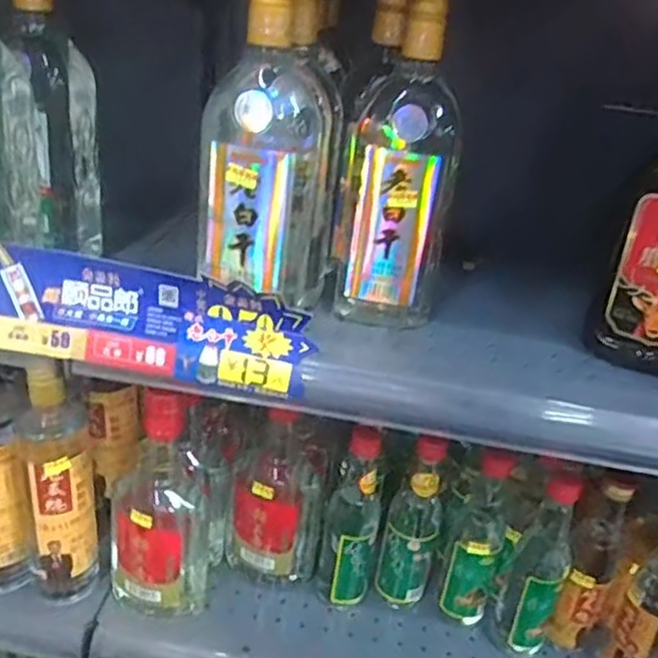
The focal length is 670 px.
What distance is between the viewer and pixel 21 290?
49.9 centimetres

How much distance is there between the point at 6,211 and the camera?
1.620 ft

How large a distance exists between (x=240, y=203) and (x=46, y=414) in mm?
285

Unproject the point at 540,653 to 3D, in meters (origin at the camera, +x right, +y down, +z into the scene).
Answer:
(0.217, 0.334, 0.697)

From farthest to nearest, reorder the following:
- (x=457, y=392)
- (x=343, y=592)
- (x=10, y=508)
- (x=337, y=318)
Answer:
(x=343, y=592) → (x=10, y=508) → (x=337, y=318) → (x=457, y=392)

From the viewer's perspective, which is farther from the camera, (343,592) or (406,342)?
(343,592)

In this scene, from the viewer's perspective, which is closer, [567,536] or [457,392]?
[457,392]

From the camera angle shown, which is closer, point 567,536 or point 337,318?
point 337,318

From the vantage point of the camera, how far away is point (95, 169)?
1.916ft

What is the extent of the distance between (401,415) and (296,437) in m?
0.216

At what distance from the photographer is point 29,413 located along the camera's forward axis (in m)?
0.597

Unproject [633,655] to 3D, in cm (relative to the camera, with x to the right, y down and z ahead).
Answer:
(29.0, 31.1, 64.5)

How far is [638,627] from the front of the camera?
2.093 ft

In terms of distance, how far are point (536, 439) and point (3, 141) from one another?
44.1 centimetres

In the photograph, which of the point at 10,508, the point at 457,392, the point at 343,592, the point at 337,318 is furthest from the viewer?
the point at 343,592

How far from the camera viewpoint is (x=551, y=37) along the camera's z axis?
74.3 cm

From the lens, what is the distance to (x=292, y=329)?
0.482 meters

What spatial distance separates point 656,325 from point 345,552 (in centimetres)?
36.7

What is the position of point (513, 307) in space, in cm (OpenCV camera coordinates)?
(17.4, -2.0, 63.4)

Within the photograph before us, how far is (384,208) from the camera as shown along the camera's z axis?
1.676ft

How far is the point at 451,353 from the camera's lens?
53.5cm

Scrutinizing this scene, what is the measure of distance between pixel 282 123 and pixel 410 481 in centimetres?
38.2

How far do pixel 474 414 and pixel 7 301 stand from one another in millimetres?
356
